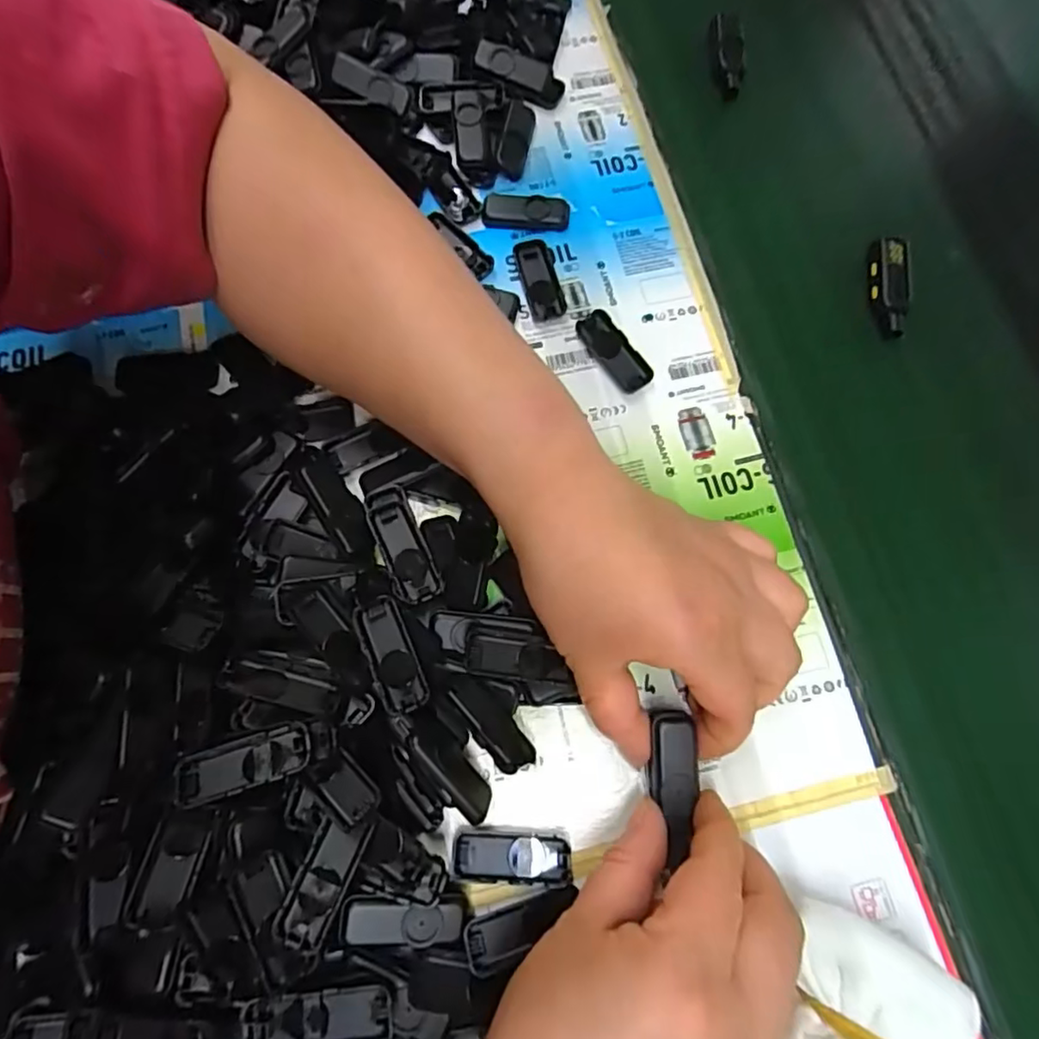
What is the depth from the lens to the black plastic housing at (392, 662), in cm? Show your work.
Edges: (371, 604), (412, 711)
True size across the line of sight ≈ 4.6 cm
Apparent size = √((412 − 371)² + (711 − 604)²) = 115 px
Focal length ≈ 600 px
Distance = focal length × true size / apparent size = 600 × 4.6 / 115 = 24.0 cm
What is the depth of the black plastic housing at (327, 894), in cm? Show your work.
Edges: (363, 825), (305, 954)
True size across the line of sight ≈ 5.1 cm
Apparent size = √((363 − 305)² + (954 − 825)²) = 141 px
Distance = focal length × true size / apparent size = 600 × 5.1 / 141 = 21.7 cm
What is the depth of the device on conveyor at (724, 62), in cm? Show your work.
Edges: (725, 12), (728, 101)
True size across the line of sight ≈ 5.4 cm
Apparent size = √((728 − 725)² + (101 − 12)²) = 89 px
Distance = focal length × true size / apparent size = 600 × 5.4 / 89 = 36.4 cm
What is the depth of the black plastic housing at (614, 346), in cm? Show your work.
Edges: (585, 315), (643, 388)
True size across the line of sight ≈ 4.6 cm
Apparent size = √((643 − 585)² + (388 − 315)²) = 93 px
Distance = focal length × true size / apparent size = 600 × 4.6 / 93 = 29.7 cm
